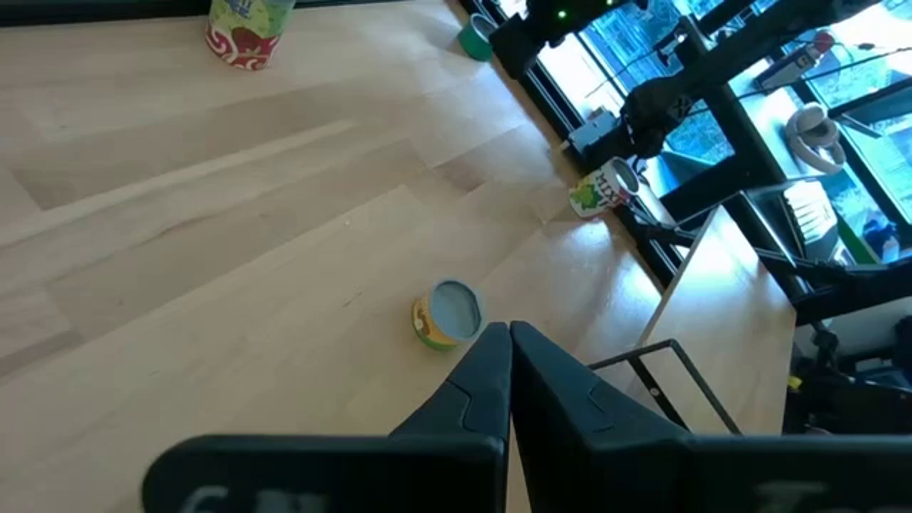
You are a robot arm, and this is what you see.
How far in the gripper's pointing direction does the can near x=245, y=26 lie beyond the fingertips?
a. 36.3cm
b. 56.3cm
a
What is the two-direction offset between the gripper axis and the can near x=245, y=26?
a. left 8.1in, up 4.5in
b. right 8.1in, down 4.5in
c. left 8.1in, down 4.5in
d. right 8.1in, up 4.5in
a
